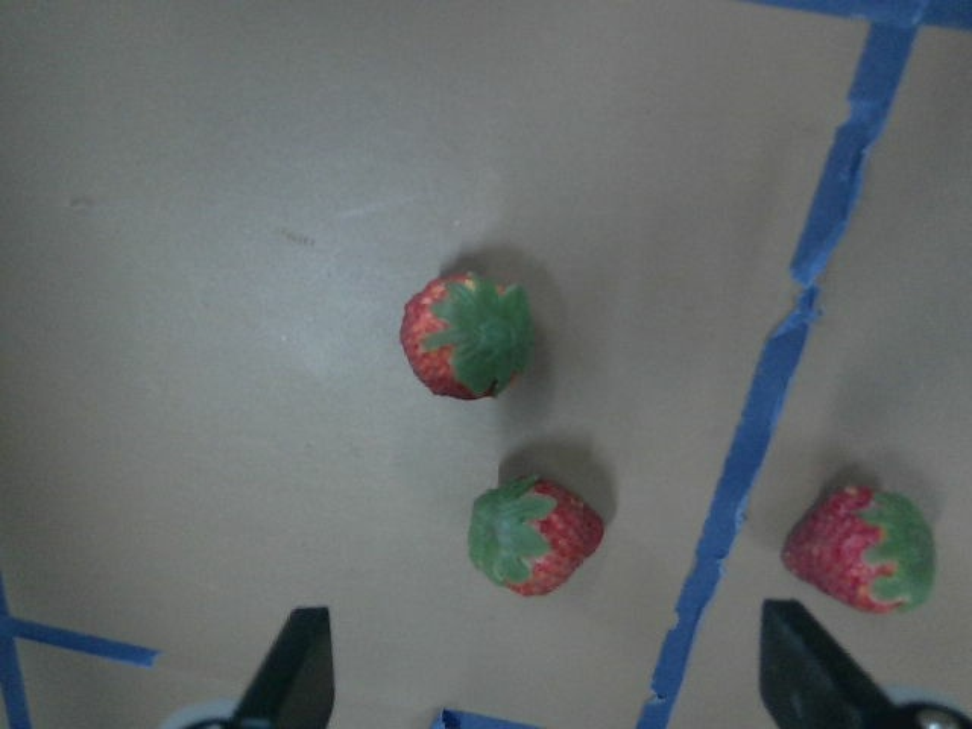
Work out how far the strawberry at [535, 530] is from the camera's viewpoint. 17.9 cm.
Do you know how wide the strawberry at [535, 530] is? 3.0 cm.
